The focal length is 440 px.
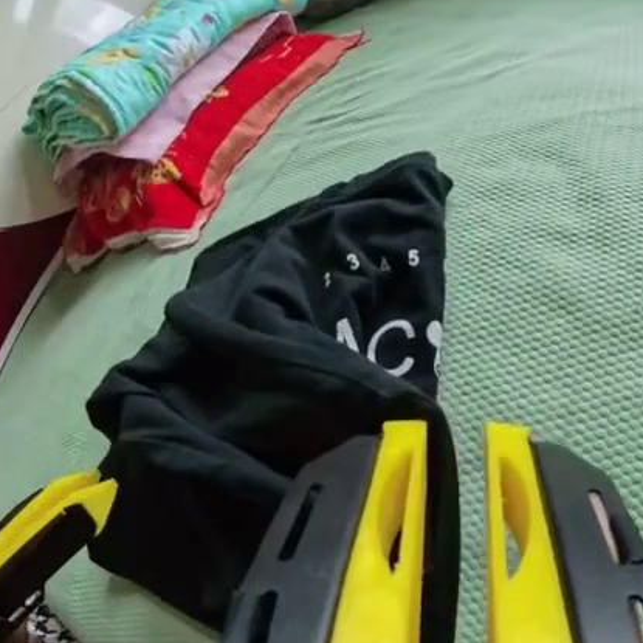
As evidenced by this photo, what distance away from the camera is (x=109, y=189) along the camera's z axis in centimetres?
74.9

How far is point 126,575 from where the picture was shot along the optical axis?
326 millimetres

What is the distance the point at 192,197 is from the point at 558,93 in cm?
52.2

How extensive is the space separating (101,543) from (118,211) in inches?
22.01

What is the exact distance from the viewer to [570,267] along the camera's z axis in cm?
28.1

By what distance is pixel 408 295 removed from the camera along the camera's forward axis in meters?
0.298

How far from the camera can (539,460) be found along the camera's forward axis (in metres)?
0.086

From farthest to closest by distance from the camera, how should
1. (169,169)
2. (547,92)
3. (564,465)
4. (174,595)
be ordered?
(169,169) → (547,92) → (174,595) → (564,465)

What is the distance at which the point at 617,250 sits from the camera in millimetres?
270

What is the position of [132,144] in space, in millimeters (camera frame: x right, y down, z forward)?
(-310, -287, 677)

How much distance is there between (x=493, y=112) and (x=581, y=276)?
28.6 cm

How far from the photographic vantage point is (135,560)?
0.314m

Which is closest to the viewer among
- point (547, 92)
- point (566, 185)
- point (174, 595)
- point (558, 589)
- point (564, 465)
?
point (558, 589)

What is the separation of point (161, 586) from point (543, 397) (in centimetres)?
31.6

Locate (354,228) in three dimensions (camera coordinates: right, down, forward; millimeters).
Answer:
(23, -71, 340)

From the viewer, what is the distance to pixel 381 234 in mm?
329

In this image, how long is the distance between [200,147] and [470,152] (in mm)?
463

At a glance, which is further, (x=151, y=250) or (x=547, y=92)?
(x=151, y=250)

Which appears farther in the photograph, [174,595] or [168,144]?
[168,144]

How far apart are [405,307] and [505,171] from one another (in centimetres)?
19.3

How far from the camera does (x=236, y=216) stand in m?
0.614

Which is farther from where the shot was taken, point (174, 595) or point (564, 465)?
point (174, 595)

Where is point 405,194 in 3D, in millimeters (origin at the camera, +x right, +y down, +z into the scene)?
(61, -102, 344)
